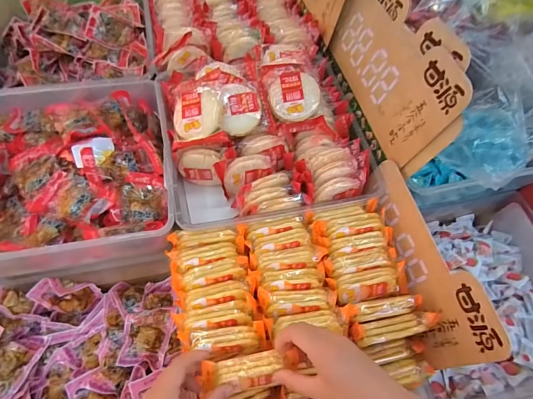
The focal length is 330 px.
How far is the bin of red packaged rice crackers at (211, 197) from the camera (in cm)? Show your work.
Opposite edges: (160, 87), (377, 144)
Real size ≈ 35.1 cm
Size in pixels = √((377 - 160)² + (144 - 87)²) = 224 px
Depth = focal length · real size / size in pixels = 330 · 35.1 / 224 = 51.7 cm
